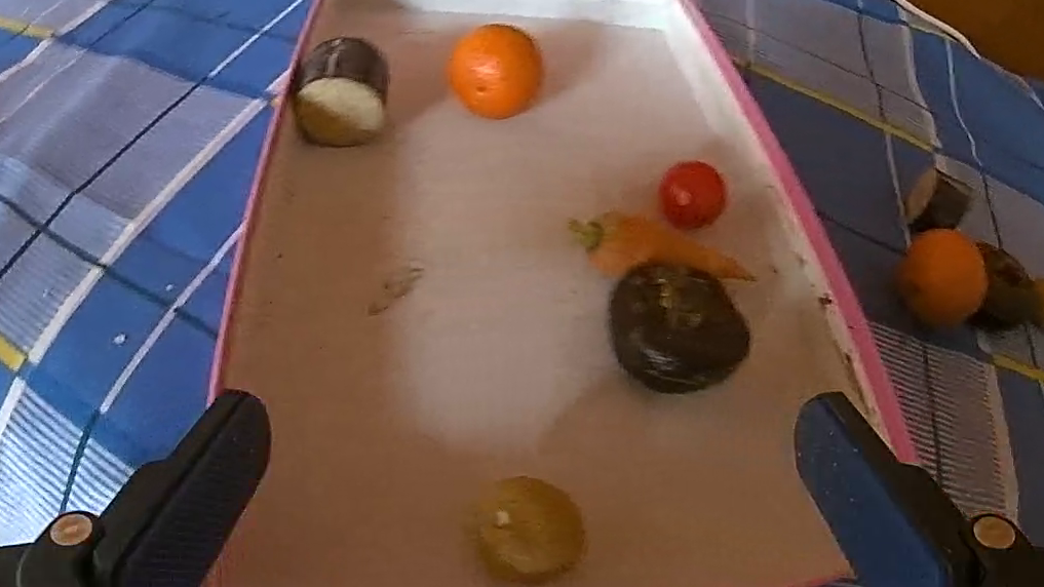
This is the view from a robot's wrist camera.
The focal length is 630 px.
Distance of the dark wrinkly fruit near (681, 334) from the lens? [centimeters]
17.1
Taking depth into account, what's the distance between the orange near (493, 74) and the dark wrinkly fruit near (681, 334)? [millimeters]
124
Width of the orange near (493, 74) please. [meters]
0.037
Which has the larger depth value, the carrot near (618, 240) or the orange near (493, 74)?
orange
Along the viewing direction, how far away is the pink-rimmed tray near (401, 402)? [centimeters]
16.9
